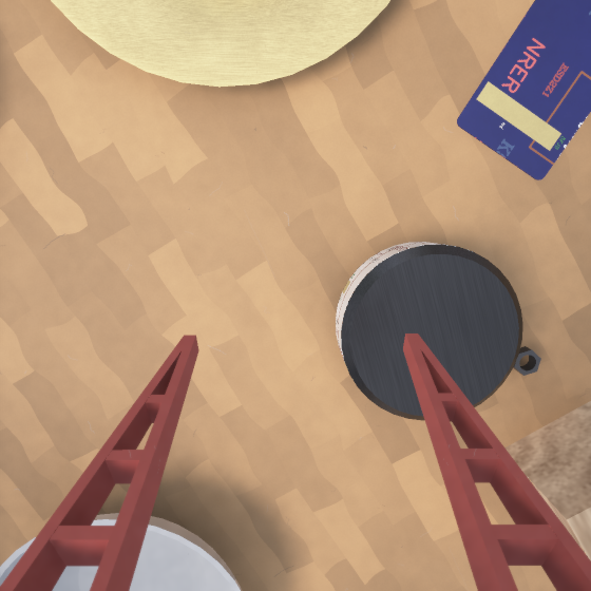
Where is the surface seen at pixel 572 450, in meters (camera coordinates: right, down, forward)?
(0.141, 0.079, 0.210)

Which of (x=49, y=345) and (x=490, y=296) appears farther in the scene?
(x=49, y=345)

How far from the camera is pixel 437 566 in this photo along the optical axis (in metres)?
0.25

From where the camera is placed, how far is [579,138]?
0.21 m

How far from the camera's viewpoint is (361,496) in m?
0.24

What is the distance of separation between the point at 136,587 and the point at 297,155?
26.6cm

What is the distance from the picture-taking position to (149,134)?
0.21m

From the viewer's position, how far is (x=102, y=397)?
0.23 m

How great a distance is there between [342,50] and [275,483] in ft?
0.77

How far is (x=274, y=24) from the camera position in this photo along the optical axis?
18.8cm

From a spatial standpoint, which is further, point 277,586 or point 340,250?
point 277,586

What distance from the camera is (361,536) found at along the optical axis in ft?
0.81

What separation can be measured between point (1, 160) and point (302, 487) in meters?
0.24

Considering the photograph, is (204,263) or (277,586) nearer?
(204,263)

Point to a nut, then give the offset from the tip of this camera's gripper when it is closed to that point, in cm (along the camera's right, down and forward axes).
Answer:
[530, 364], offset (12.6, 2.2, 8.8)

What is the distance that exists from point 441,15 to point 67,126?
19.0 centimetres

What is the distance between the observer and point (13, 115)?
205 mm

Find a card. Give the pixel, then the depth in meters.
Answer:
[536, 88], 0.203 meters

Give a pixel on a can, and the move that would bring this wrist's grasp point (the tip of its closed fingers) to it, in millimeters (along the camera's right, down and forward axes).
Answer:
[432, 307], offset (60, -10, 50)

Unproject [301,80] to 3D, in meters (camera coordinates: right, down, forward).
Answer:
(0.003, -0.105, 0.202)
